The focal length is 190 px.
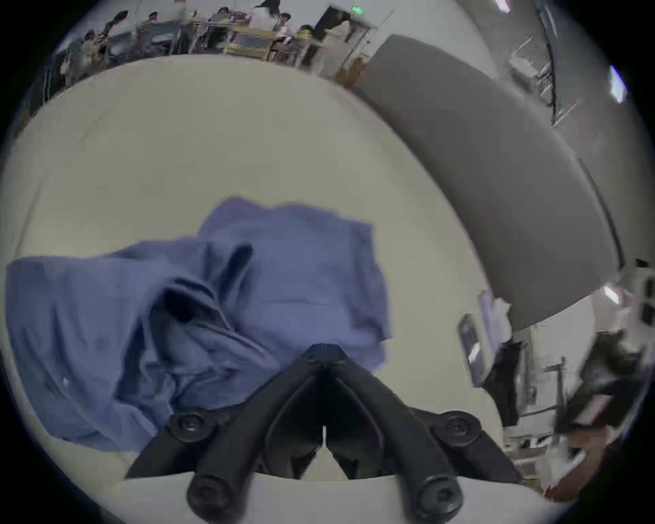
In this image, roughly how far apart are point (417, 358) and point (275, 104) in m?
0.544

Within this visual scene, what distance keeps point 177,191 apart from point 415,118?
858 mm

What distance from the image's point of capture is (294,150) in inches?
10.70

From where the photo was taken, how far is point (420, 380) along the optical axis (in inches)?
8.30

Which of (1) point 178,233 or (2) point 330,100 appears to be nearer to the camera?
(1) point 178,233

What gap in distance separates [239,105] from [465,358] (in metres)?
0.646

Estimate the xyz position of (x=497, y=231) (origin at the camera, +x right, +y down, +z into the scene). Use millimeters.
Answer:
(525, -99, 446)

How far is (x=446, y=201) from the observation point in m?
0.571

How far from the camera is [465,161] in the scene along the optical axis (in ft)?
1.600

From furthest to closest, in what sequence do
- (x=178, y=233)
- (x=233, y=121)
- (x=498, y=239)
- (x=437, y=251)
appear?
(x=498, y=239)
(x=437, y=251)
(x=233, y=121)
(x=178, y=233)

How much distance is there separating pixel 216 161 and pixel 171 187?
0.211 feet

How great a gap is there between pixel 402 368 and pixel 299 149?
1.149 feet

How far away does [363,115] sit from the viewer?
0.621 metres

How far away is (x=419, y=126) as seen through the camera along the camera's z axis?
59.6cm

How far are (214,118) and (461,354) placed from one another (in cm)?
59.1

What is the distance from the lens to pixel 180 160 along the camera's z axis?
0.537ft

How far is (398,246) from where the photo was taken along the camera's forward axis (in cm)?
29.8

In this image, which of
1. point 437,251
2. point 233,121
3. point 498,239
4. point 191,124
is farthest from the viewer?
point 498,239

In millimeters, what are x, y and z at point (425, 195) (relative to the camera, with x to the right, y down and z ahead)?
(277, -192, 486)

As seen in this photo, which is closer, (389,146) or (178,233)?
(178,233)

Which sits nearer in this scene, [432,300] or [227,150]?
[227,150]

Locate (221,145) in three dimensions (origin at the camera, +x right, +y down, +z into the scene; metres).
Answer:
(-0.142, -0.158, 0.203)

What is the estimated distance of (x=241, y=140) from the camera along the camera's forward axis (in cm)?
22.4
